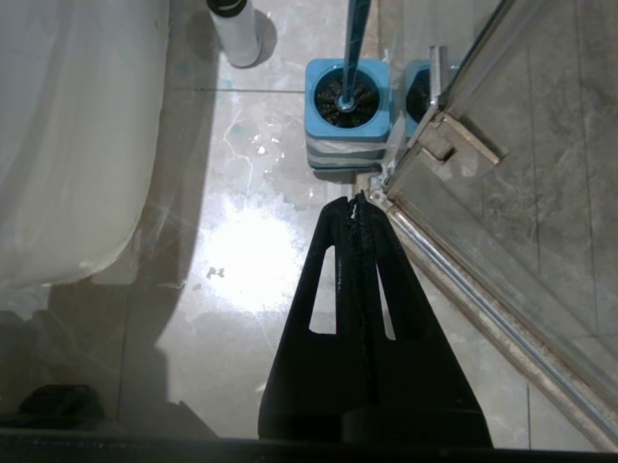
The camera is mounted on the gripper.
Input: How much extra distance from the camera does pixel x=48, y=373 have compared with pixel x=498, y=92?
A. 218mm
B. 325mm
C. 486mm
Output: B. 325mm
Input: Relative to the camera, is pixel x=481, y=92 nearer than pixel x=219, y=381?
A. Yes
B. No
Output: A. Yes
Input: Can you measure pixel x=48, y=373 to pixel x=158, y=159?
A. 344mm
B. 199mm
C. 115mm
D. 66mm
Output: A. 344mm
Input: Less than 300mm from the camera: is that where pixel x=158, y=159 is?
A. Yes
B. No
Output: B. No
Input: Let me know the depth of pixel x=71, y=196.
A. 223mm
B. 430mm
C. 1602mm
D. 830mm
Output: B. 430mm
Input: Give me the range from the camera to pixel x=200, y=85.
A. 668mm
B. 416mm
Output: A. 668mm
